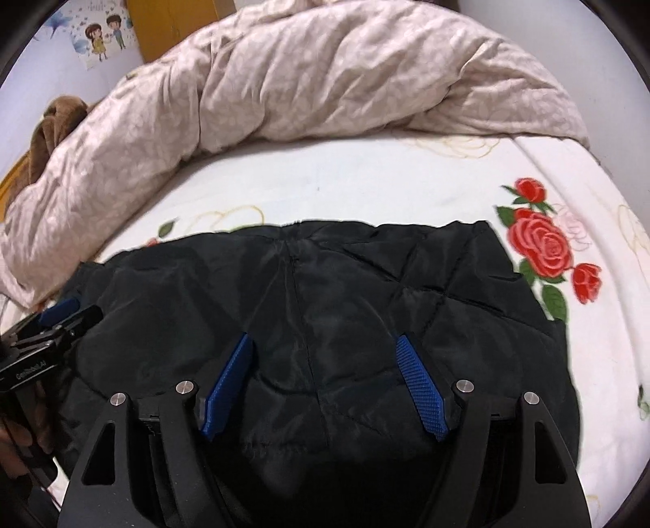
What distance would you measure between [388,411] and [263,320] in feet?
0.250

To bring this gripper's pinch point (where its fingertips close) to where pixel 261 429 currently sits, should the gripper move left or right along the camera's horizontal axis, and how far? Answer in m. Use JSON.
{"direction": "left", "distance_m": 0.028}

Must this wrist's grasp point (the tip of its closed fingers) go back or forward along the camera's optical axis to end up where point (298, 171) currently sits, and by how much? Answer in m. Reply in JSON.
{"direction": "forward", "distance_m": 0.202}

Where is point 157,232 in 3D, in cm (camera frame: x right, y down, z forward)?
(-26.1, -6.2, 32.6)

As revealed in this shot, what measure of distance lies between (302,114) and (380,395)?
0.382 m

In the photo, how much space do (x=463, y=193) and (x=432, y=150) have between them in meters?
0.102

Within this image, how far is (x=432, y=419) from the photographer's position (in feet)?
0.227

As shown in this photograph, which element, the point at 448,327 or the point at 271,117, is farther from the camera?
the point at 271,117

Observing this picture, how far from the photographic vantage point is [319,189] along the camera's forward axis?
29.8cm

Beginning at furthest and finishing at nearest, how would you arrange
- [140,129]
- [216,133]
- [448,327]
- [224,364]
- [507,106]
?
[216,133] > [140,129] > [507,106] > [448,327] > [224,364]

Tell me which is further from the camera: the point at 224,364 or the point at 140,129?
the point at 140,129

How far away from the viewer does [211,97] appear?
31.2 centimetres

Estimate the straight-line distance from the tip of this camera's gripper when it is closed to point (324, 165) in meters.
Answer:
0.274

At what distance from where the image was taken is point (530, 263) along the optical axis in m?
0.184

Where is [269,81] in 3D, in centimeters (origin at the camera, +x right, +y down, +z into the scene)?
(-7.9, -28.1, 28.2)

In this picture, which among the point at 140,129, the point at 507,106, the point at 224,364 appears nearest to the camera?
the point at 224,364

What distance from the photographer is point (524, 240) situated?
0.197m

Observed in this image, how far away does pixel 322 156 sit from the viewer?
342 millimetres

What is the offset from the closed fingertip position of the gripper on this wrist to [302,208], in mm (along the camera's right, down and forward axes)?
(-26, -111, 154)

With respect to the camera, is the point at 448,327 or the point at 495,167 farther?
the point at 495,167

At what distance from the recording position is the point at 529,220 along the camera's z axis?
0.673 feet

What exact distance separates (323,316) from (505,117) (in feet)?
1.374

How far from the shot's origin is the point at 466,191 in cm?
25.1

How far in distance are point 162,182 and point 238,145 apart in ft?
0.561

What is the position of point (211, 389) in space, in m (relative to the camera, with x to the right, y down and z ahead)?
(-0.038, 0.040, 0.073)

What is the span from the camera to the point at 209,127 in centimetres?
35.9

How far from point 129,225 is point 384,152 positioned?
0.468m
